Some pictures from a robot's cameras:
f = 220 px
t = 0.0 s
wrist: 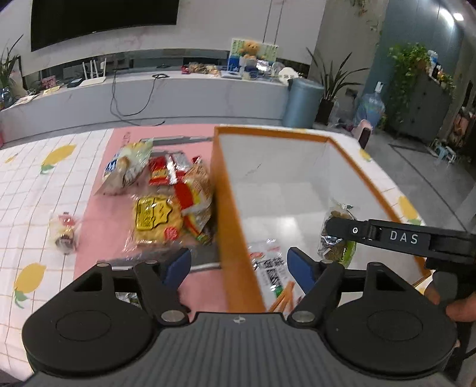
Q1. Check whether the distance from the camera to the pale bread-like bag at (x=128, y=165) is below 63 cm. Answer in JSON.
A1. {"estimate": true}

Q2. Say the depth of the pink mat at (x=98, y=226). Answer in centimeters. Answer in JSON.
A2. {"estimate_cm": 28.6}

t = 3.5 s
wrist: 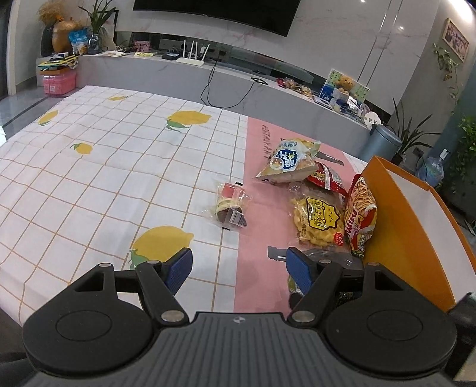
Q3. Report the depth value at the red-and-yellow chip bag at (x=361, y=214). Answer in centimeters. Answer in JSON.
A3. {"estimate_cm": 25.6}

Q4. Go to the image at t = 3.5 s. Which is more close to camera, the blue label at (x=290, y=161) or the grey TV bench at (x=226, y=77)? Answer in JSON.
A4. {"estimate": "blue label"}

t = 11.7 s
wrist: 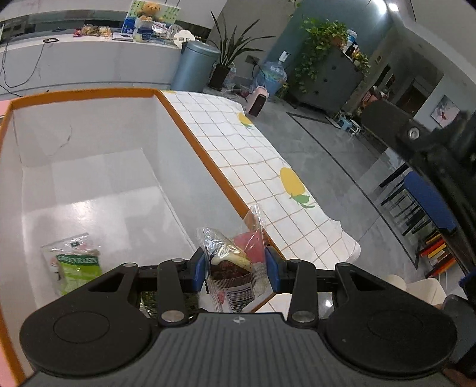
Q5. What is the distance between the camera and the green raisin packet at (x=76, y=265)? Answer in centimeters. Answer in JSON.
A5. {"estimate_cm": 14.8}

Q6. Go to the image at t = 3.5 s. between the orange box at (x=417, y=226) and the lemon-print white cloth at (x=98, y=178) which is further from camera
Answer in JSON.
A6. {"estimate": "lemon-print white cloth"}

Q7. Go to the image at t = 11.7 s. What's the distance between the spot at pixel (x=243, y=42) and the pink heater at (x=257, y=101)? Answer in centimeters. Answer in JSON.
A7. {"estimate_cm": 60.2}

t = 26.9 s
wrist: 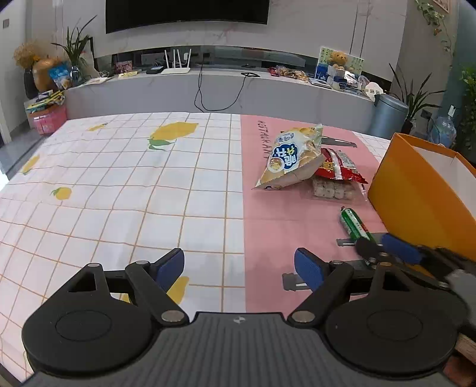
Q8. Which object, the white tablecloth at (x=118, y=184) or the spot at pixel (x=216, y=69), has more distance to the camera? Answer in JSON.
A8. {"estimate": "spot at pixel (x=216, y=69)"}

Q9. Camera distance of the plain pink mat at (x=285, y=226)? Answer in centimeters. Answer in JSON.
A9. {"estimate_cm": 25.6}

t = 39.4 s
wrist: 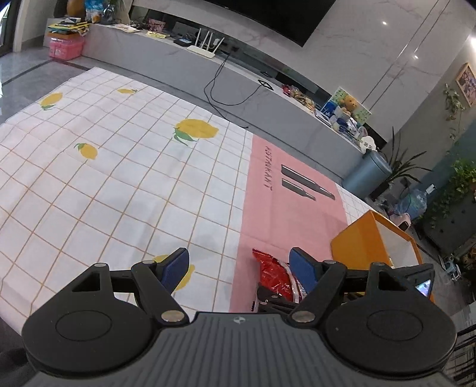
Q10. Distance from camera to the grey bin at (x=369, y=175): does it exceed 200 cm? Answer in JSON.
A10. {"estimate": false}

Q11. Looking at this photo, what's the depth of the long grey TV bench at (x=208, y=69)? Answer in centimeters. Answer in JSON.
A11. {"estimate_cm": 127.2}

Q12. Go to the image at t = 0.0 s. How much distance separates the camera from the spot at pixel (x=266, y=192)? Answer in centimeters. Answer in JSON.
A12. {"estimate_cm": 39.6}

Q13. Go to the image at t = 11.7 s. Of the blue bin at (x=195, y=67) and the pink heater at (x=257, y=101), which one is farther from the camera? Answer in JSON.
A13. {"estimate": "pink heater"}

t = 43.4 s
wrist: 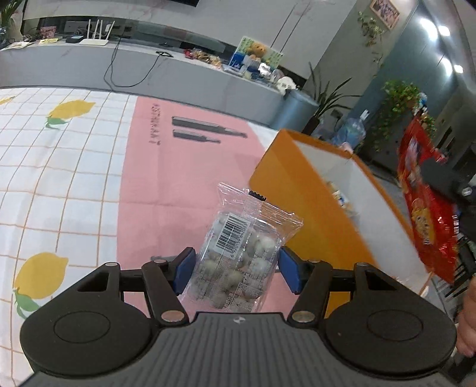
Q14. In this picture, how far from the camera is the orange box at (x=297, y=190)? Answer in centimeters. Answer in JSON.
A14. {"estimate_cm": 27.2}

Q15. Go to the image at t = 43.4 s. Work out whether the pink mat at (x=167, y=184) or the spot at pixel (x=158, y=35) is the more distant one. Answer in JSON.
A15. {"estimate": "spot at pixel (x=158, y=35)"}

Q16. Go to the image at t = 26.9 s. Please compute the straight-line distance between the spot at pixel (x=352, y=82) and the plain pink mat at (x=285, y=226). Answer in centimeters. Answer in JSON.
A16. {"estimate_cm": 160.6}

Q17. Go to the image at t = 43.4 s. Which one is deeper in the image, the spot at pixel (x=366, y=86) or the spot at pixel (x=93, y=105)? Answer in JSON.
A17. {"estimate": "spot at pixel (x=366, y=86)"}

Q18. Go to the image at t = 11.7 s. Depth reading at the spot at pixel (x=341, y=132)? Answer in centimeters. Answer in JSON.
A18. {"estimate_cm": 281.0}

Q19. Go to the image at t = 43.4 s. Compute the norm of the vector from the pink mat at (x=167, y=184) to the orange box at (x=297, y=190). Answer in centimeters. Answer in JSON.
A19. {"estimate_cm": 17.3}

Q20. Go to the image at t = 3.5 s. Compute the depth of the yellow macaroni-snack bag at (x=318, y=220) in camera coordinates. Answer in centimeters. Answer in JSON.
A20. {"estimate_cm": 28.9}

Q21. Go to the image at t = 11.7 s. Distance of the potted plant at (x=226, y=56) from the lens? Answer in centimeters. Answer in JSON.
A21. {"estimate_cm": 156.6}

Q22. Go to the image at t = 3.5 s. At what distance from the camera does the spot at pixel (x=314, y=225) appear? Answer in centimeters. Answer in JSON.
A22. {"estimate_cm": 28.2}

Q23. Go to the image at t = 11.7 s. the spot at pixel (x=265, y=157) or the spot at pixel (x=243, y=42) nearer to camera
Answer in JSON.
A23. {"estimate": "spot at pixel (x=265, y=157)"}

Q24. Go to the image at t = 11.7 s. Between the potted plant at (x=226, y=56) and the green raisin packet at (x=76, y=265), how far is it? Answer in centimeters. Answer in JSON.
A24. {"estimate_cm": 187.3}

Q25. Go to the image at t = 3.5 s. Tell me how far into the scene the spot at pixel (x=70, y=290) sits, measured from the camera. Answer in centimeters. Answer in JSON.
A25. {"estimate_cm": 6.1}

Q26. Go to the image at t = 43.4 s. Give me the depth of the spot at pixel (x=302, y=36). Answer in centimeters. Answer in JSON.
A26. {"estimate_cm": 141.2}

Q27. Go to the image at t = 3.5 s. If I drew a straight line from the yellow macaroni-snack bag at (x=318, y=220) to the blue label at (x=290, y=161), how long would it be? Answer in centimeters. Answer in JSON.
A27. {"estimate_cm": 10.0}

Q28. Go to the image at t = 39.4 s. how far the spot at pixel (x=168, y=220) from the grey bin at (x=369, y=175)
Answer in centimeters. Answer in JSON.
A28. {"estimate_cm": 159.8}

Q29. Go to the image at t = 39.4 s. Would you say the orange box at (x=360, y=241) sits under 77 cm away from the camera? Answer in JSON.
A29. {"estimate": true}

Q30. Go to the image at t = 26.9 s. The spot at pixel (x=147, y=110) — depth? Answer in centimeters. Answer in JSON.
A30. {"estimate_cm": 138.7}

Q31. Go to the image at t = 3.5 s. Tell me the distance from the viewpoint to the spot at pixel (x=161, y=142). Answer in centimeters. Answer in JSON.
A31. {"estimate_cm": 36.4}

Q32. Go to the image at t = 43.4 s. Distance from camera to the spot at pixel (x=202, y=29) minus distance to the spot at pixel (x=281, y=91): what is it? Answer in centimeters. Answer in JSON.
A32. {"estimate_cm": -30.7}

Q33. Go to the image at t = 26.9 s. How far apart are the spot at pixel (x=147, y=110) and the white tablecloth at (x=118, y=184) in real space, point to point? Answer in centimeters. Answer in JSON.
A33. {"estimate_cm": 133.9}

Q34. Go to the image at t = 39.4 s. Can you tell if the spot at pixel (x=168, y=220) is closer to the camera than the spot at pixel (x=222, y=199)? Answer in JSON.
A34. {"estimate": true}

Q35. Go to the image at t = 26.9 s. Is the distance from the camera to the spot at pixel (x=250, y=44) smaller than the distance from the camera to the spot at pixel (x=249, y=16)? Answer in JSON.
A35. {"estimate": false}

